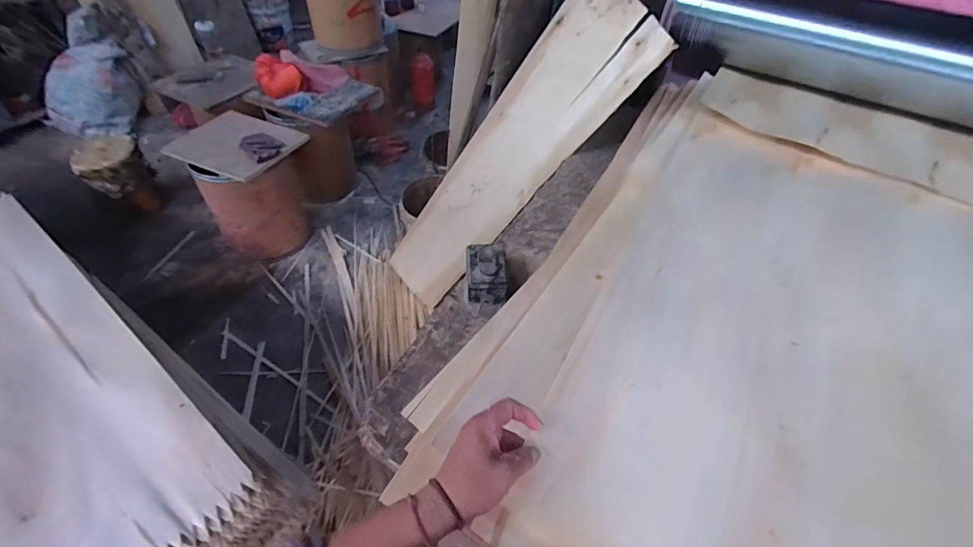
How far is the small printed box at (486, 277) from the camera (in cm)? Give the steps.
Endpoints: (487, 244), (487, 305)
Actual size: about 11.4 cm
Size in pixels = 305 - 244 = 61 px
Focal length: about 440 px
Distance = focal length * actual size / size in pixels = 440 * 11.4 / 61 = 82.2 cm
